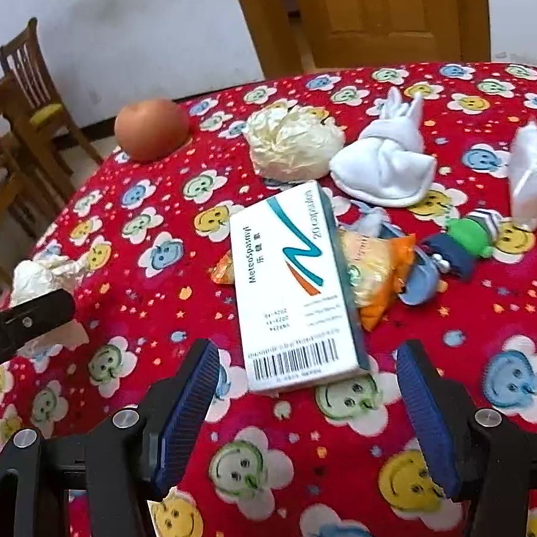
With the gripper opened to 100 millimeters, will the small carton at (301,333) fit between the fingers?
A: Yes
B: No
A: Yes
